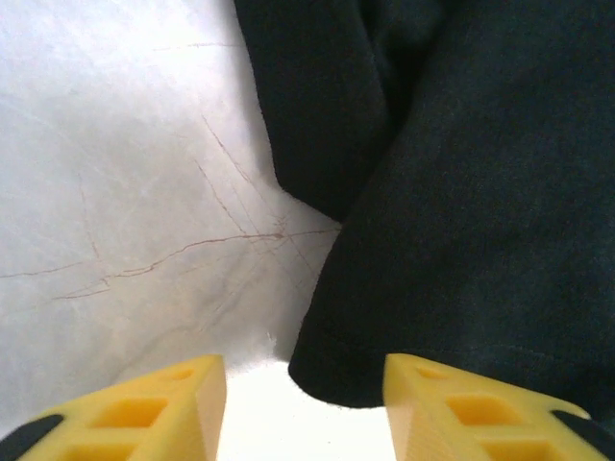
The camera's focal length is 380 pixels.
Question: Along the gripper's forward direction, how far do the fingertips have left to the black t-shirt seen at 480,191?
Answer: 0.4 in

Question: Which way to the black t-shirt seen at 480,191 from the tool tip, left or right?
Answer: right

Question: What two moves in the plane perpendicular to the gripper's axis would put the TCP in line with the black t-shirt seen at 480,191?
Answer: right 1.5 in, up 1.7 in

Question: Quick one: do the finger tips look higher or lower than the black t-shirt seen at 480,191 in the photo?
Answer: lower

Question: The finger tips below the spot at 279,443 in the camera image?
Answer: no

